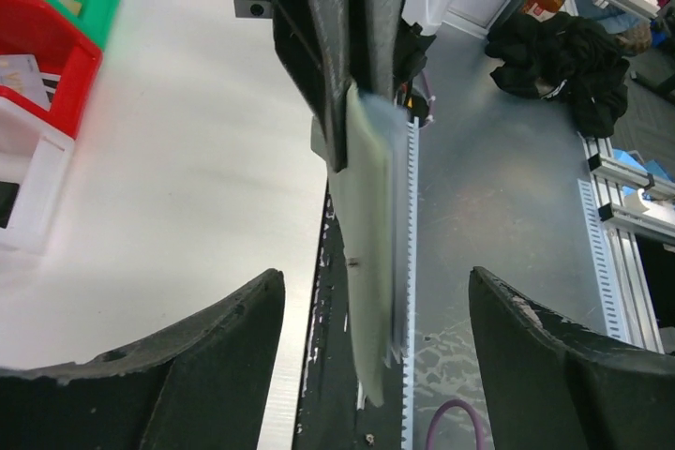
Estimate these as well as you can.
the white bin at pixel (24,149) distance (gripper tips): 16.8 inches
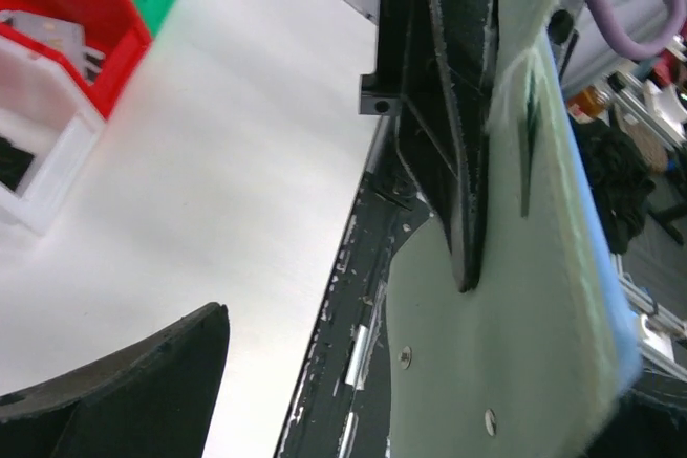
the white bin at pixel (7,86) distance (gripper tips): 15.7 inches
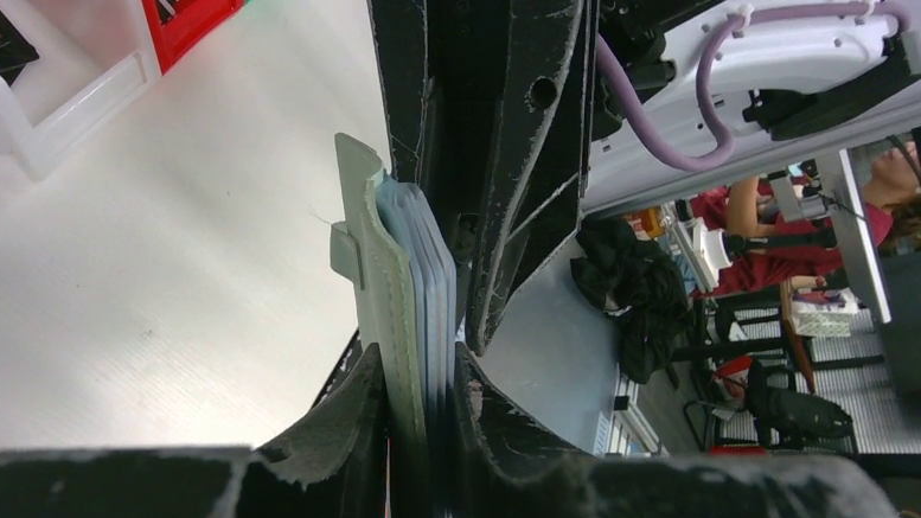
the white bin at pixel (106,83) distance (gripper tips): 12.5 inches
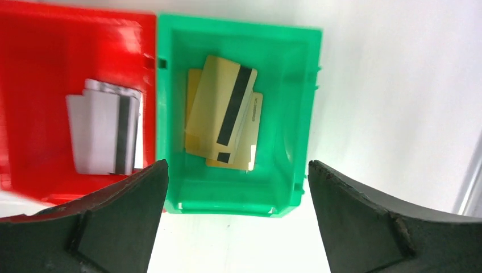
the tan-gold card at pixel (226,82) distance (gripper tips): 5.0 inches
